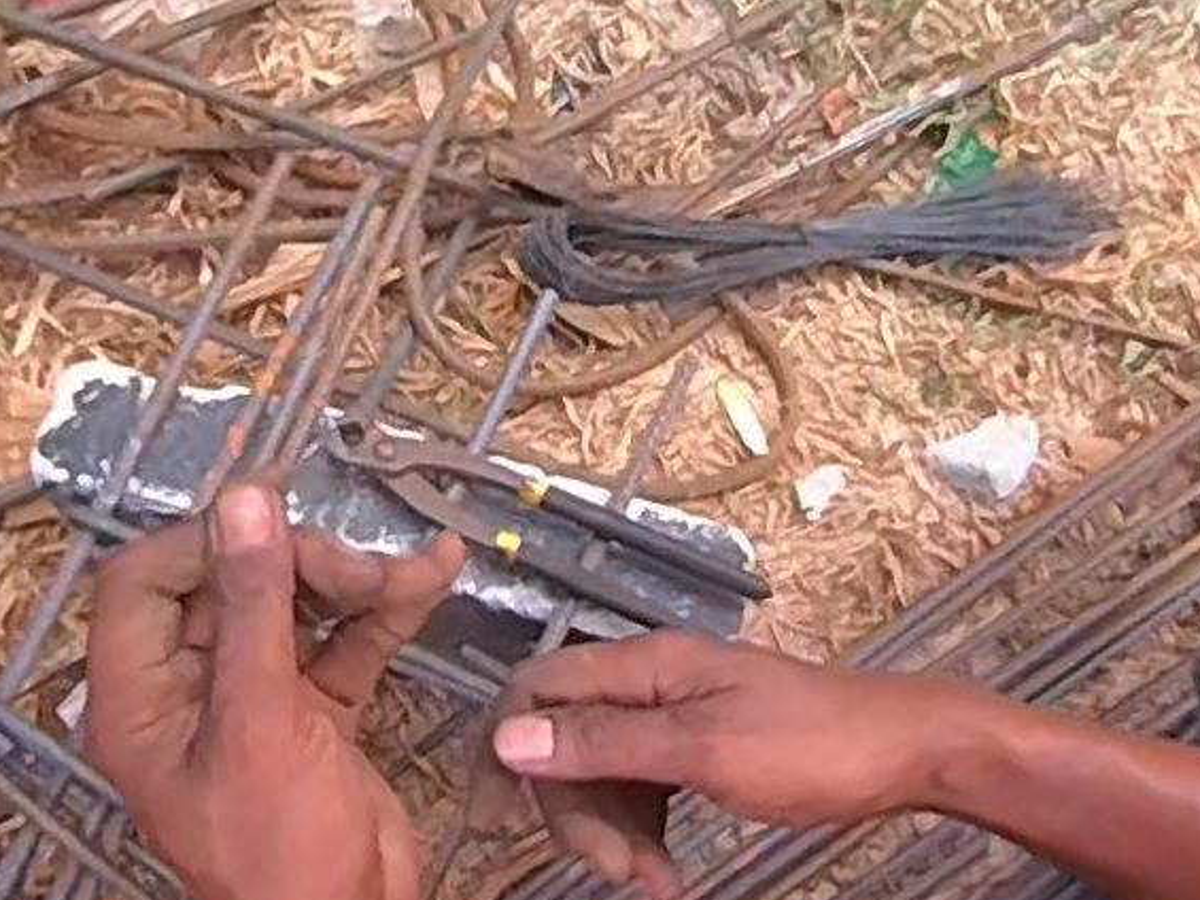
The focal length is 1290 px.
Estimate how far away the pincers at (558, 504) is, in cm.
63.0
